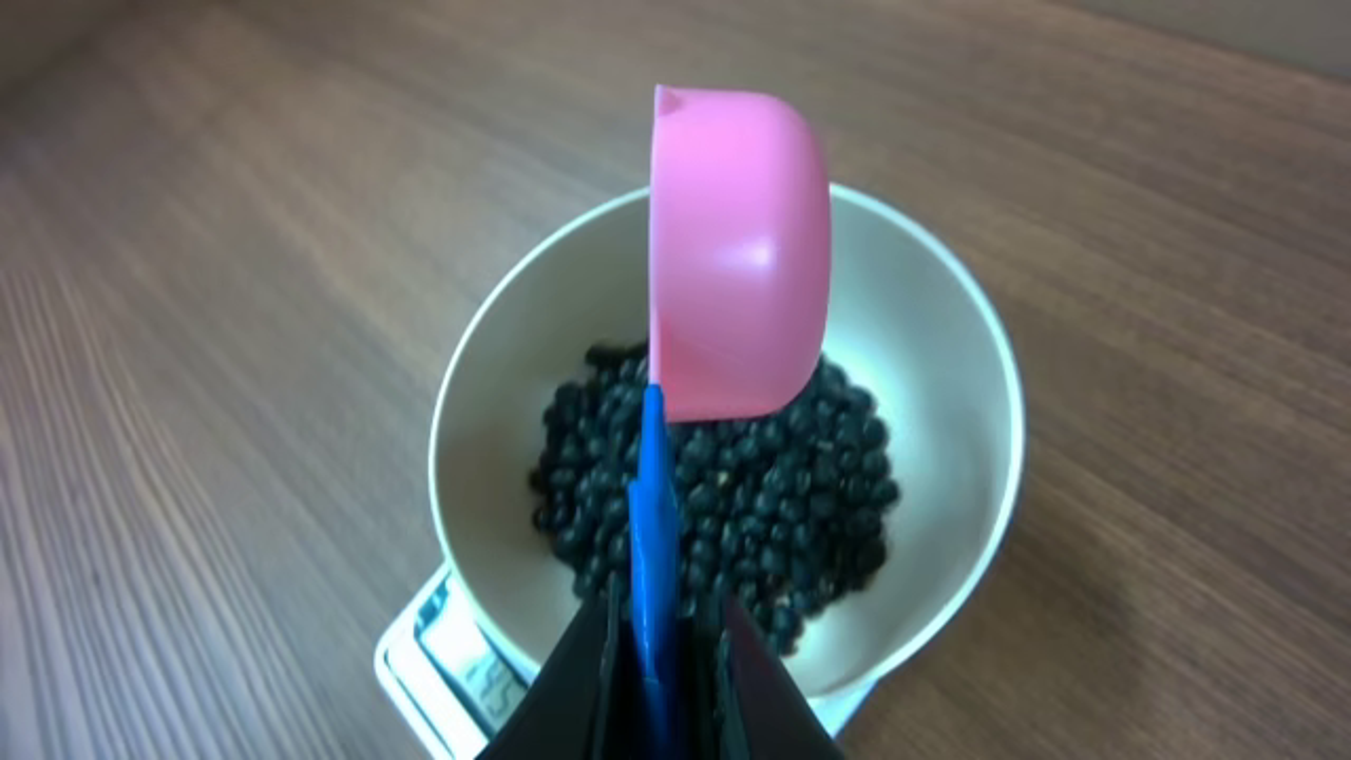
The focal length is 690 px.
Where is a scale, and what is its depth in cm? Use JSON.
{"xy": [452, 685], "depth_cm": 25.9}
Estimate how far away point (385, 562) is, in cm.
30.8
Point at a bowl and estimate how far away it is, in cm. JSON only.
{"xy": [917, 340], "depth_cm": 22.0}
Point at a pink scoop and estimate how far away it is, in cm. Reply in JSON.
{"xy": [739, 233], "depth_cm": 12.7}
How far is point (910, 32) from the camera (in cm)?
38.5
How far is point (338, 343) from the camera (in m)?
0.38
